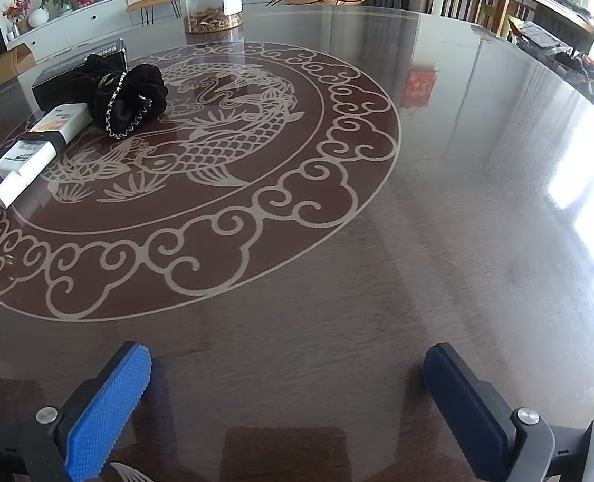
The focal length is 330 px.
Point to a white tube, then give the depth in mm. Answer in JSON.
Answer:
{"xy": [33, 149], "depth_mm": 171}

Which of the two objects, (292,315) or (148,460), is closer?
(148,460)

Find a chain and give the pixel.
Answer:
[129, 98]

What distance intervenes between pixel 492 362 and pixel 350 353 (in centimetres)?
6.3

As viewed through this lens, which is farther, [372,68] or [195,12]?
[195,12]

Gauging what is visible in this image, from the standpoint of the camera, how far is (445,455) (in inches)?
3.55

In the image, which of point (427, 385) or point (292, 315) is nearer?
point (427, 385)

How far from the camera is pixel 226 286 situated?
132 millimetres

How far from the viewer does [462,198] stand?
170 millimetres

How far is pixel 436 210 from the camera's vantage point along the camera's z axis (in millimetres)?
163

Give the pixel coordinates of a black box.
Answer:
(73, 72)

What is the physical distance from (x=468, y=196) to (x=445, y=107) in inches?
4.46

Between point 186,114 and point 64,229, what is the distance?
0.120m

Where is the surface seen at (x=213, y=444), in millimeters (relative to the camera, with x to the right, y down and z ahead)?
(-28, 70, 93)

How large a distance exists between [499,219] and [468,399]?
0.123 metres

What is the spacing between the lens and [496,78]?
310mm

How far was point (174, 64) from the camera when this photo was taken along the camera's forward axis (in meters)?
0.284

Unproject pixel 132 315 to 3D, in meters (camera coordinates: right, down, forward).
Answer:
(-0.069, 0.031, 0.121)

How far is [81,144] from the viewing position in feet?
0.652

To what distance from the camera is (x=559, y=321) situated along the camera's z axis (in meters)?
0.122
